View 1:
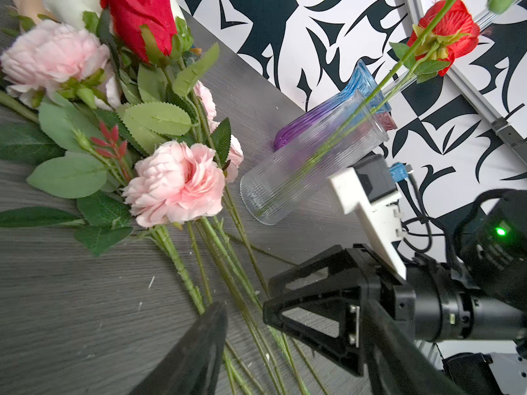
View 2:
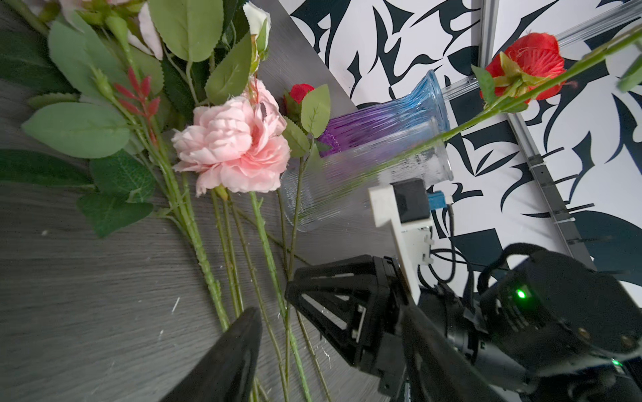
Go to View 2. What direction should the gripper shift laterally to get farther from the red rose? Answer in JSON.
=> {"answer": "left"}
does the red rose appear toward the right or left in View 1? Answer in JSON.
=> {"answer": "right"}
